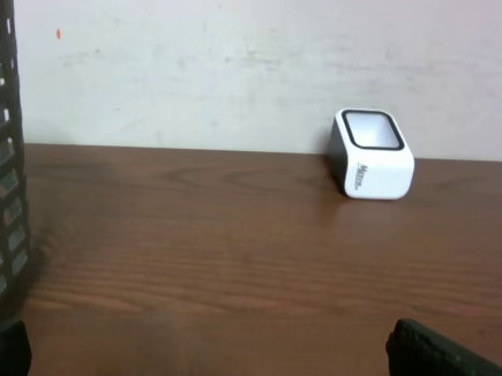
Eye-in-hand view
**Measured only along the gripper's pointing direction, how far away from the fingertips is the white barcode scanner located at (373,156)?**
0.387 meters

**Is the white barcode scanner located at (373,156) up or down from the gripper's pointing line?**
down

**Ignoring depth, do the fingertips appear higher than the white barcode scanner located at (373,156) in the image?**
no

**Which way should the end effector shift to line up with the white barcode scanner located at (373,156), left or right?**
right

